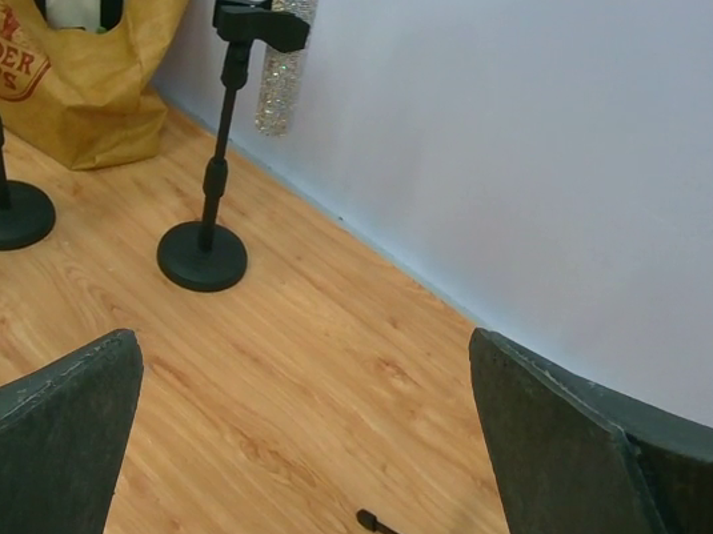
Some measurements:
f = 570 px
- How far is point (683, 386) from where the picture was taken (cm)? Leave out the unit.
= 68.3
- How far is point (92, 112) from where the picture was taken (cm)? Leave out the unit.
= 68.6
- How far is point (183, 256) from where the picture was taken (cm)? Leave out the unit.
= 66.9
- How far is point (163, 160) from where the picture was taken (cm)? Leave out the unit.
= 79.9
- How far is point (184, 509) from where the picture was taken (cm)? Leave out the unit.
= 48.6
- How far is point (135, 421) from where the picture was taken (cm)? Leave out the unit.
= 52.6
- Distance of point (436, 224) from the lens (cm)? Leave out the unit.
= 76.7
